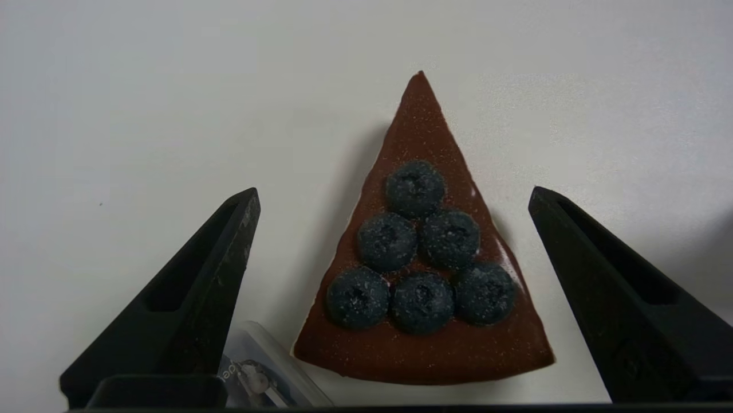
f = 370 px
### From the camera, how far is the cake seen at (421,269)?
9.8 cm.

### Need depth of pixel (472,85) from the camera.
15.3 cm.

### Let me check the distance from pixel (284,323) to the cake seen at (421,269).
6.9 cm.

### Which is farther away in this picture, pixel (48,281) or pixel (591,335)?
Pixel (48,281).

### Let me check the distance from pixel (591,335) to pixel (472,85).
10.4 cm.

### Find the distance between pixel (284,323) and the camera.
14.1 cm.

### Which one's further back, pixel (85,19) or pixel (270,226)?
Pixel (85,19).

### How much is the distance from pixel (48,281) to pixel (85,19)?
12.2 cm.

